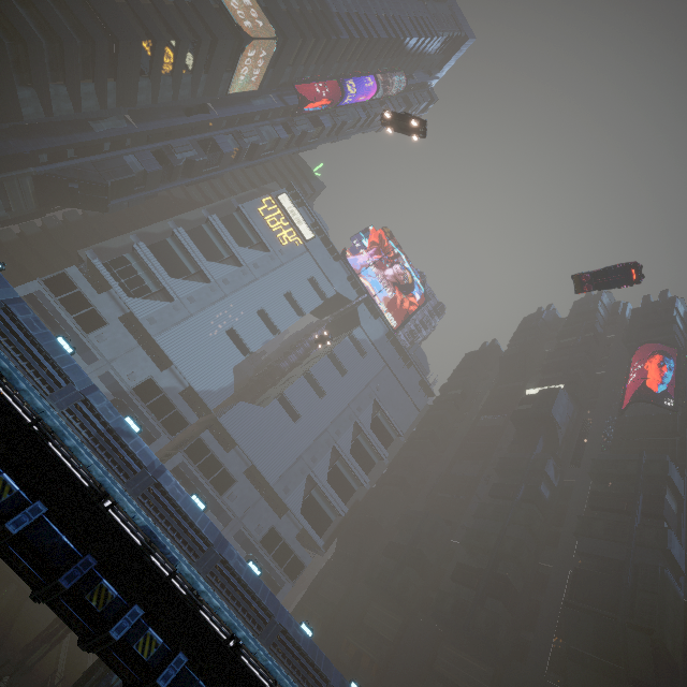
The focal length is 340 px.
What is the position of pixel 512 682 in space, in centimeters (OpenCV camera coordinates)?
(1496, 2996, 3039)

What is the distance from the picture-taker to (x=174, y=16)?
39375 mm

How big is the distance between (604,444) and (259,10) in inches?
2946

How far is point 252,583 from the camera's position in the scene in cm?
2106

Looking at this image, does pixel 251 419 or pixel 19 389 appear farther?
pixel 251 419

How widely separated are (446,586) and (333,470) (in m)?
21.3

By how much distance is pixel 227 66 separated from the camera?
46.7 m

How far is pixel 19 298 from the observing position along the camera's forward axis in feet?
61.2

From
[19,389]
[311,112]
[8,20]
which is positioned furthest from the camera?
[311,112]

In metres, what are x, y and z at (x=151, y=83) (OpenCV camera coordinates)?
(-22.84, -31.02, 40.94)

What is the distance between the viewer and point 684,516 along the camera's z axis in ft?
109

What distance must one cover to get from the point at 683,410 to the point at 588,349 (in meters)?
18.8

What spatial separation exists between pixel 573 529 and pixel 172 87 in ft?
235

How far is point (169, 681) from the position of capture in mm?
6551

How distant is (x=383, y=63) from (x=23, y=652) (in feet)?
327

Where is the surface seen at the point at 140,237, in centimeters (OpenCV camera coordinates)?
(-2942, -1529, 4969)

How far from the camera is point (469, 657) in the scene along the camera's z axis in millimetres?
33688

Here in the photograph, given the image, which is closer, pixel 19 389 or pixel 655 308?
pixel 19 389

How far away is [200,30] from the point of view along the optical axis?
131 ft

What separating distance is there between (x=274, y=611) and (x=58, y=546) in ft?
65.0

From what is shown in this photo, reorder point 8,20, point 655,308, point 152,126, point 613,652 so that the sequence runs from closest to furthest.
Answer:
point 613,652 → point 8,20 → point 152,126 → point 655,308

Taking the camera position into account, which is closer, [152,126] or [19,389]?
[19,389]

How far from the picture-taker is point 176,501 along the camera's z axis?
1977 cm
